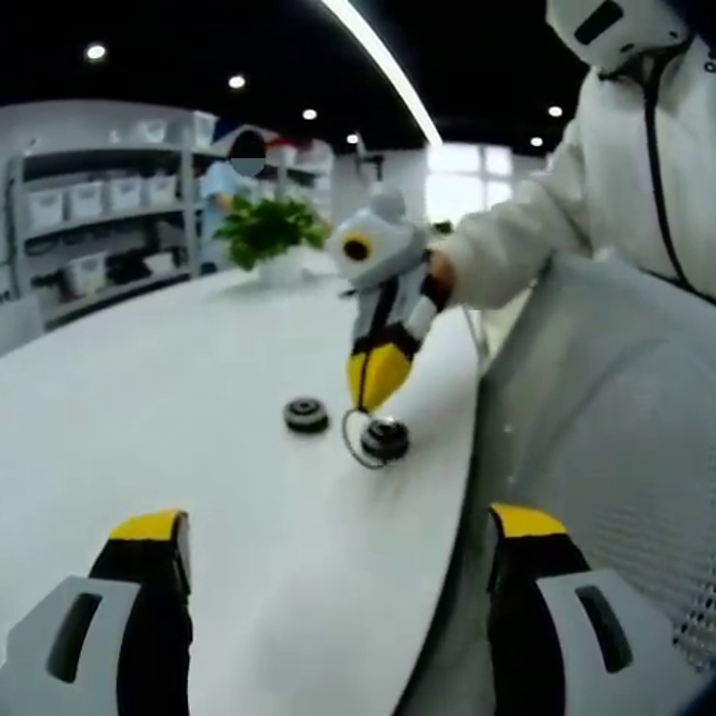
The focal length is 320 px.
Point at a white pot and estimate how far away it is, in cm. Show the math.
Pixel: (285, 269)
Endpoints: (259, 281), (301, 261)
Size in pixels = sqrt((301 - 259)^2 + (281 - 261)^2) = 47 px
Physical size ≈ 14.5 cm
Depth = focal length * physical size / size in pixels = 320 * 14.5 / 47 = 98.7 cm
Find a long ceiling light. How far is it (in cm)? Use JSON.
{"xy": [415, 103], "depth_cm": 267.0}
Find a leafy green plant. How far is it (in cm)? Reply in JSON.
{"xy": [258, 231], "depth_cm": 85.6}
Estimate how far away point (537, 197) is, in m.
0.29
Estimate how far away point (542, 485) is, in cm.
15.7
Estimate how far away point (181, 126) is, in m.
1.95
